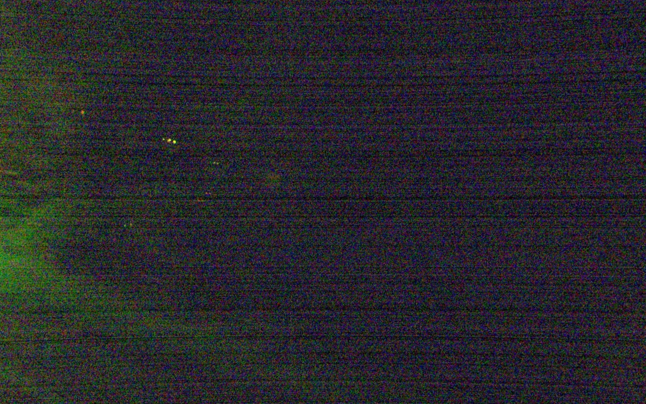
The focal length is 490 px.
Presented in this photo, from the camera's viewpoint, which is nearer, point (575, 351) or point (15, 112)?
point (575, 351)

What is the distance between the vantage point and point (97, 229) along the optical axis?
890cm

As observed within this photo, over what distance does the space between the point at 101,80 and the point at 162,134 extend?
2305mm

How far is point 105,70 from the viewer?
10.6 m

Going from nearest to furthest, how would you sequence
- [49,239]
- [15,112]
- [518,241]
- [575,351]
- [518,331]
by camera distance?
[518,241] < [575,351] < [518,331] < [49,239] < [15,112]

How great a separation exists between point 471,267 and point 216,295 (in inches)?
147

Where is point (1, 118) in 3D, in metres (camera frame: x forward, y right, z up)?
(12.73, -8.16, 2.03)

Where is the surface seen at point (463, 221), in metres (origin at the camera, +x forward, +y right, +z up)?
(6.74, 1.93, -0.26)

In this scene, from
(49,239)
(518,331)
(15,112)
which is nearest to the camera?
(518,331)

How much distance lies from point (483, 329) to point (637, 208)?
6.48 feet

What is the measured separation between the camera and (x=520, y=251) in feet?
16.7

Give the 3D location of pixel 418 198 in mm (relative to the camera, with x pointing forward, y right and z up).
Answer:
(7186, 1393, 48)

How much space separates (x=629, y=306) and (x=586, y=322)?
435 millimetres

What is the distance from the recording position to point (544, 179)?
5.59 meters

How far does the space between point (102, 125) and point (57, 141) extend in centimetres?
122

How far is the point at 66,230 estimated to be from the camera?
895 centimetres

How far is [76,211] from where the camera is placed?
8.67m

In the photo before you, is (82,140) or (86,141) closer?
(82,140)

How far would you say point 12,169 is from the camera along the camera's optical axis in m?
11.5

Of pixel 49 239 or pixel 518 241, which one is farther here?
pixel 49 239

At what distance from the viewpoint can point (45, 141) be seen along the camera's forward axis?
1103cm

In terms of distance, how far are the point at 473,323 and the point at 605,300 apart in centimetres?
144

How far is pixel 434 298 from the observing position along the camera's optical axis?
18.2ft
